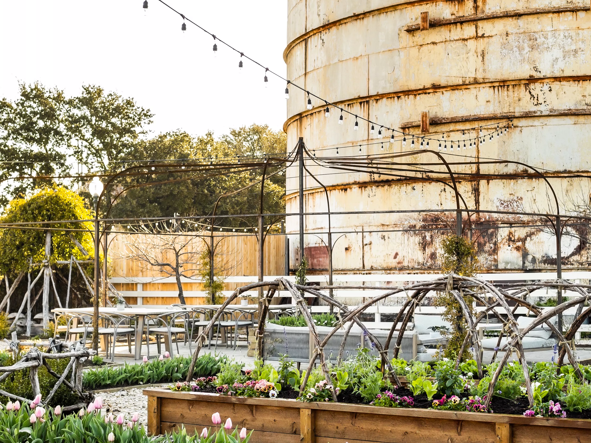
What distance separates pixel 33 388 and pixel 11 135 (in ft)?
131

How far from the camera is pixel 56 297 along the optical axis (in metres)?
21.6

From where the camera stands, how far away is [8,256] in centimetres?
2376

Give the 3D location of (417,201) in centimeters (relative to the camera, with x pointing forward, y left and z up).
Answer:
(2381, -296, 48)

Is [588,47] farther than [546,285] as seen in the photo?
Yes

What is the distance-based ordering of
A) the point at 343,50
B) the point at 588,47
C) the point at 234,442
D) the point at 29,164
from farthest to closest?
the point at 29,164 > the point at 343,50 > the point at 588,47 > the point at 234,442

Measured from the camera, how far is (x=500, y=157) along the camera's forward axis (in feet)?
74.6

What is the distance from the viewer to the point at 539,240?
22554 mm

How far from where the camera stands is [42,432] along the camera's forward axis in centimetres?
797

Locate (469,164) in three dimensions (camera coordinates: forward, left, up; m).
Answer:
(23.00, -4.12, 1.36)

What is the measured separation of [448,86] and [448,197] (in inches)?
105

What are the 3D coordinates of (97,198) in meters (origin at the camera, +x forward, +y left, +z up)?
(16.41, 3.20, 0.38)

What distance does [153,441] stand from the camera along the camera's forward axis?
7708 millimetres

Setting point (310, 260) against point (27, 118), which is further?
point (27, 118)

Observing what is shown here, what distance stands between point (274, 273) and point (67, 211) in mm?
7536

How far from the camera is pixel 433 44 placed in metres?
23.4

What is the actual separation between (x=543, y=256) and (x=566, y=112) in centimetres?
336

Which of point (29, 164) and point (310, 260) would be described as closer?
point (310, 260)

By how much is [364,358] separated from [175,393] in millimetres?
1725

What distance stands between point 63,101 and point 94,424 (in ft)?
138

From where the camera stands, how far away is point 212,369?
12.4 m

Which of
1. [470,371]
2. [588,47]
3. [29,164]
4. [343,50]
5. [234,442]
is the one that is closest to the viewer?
[234,442]

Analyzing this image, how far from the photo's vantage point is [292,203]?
30339mm
